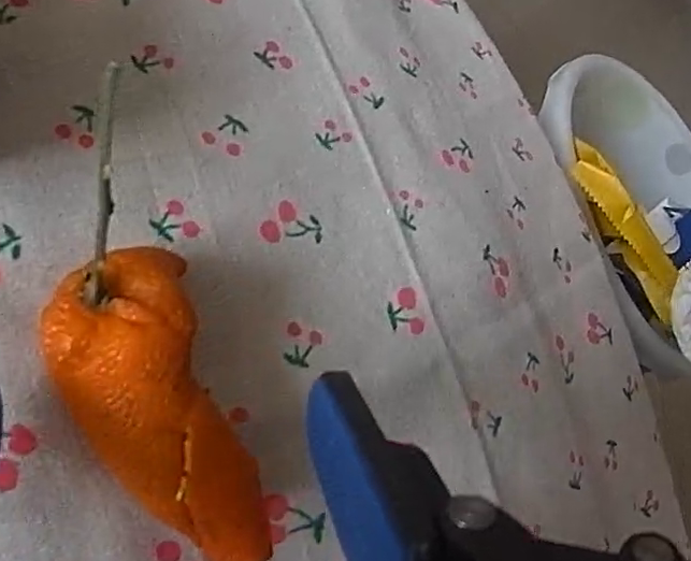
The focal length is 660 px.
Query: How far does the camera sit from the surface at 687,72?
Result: 142.9cm
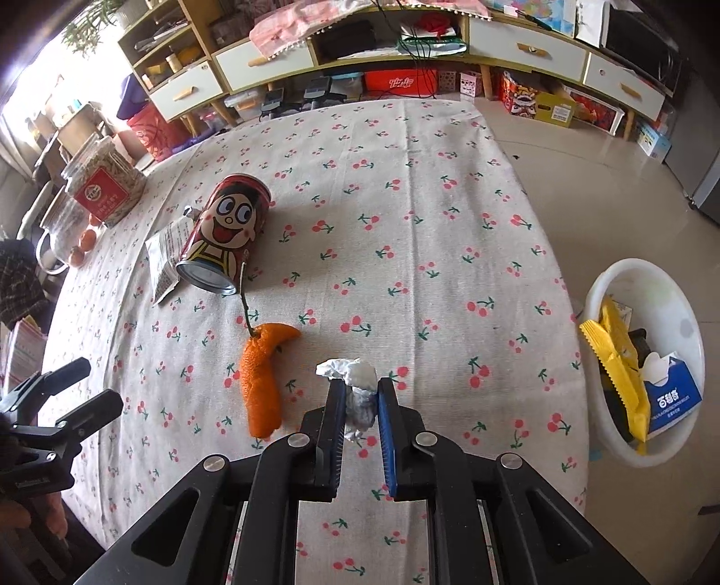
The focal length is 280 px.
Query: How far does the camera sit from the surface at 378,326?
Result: 16.8cm
